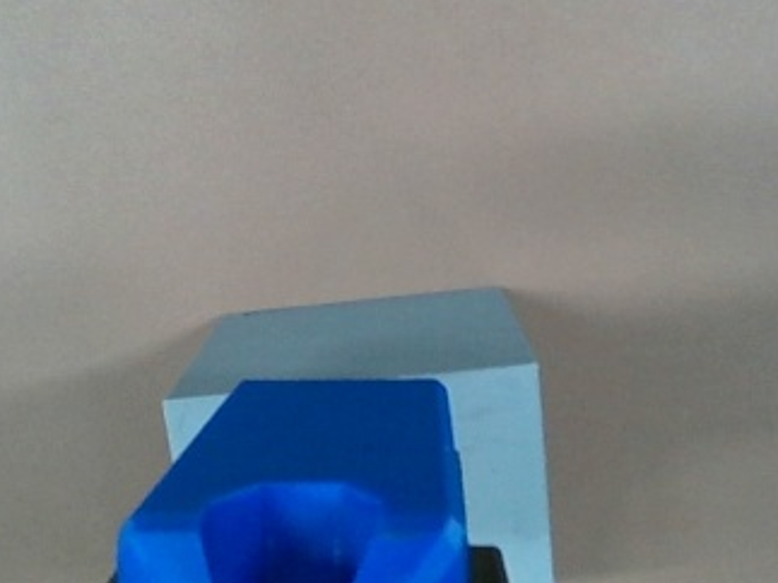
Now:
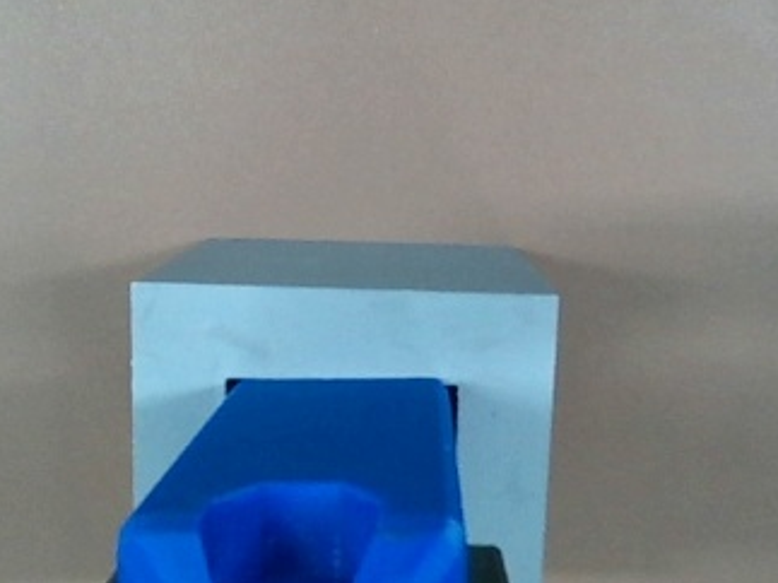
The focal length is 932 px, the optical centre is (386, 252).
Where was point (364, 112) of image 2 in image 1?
[345, 182]
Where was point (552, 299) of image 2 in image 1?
[530, 358]
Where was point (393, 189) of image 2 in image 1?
[382, 248]
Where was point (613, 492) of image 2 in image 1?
[619, 493]
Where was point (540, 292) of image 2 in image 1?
[518, 352]
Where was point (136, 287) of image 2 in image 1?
[163, 395]
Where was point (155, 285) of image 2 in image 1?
[179, 391]
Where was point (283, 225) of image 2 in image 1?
[285, 294]
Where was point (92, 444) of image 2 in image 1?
hidden
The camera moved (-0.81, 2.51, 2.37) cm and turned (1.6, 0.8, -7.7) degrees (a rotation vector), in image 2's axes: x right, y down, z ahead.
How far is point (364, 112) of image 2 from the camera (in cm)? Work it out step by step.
In image 1: (345, 182)
Lens distortion: small
Corrected for the turn = (345, 182) rotated by (-1.6, -0.8, 7.7) degrees = (340, 202)
Shift in y = 202 - 112 = 90 px
Pixels from centre = 202 - 252 = -50 px
Depth = (focal length · move down - pixels from centre · move ahead) / shift = (932 · 2.51 - (-50) · 2.37) / 90 = (2339.32 - (-118.5)) / 90 = 2457.82 / 90 = 27.3 cm
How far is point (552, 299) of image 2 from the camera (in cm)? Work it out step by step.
In image 1: (530, 358)
Lens distortion: small
Corrected for the turn = (530, 358) rotated by (-1.6, -0.8, 7.7) degrees = (500, 402)
Shift in y = 402 - 299 = 103 px
Pixels from centre = 402 - 252 = 150 px
Depth = (focal length · move down - pixels from centre · move ahead) / shift = (932 · 2.51 - 150 · 2.37) / 103 = (2339.32 - 355.5) / 103 = 1983.82 / 103 = 19.3 cm
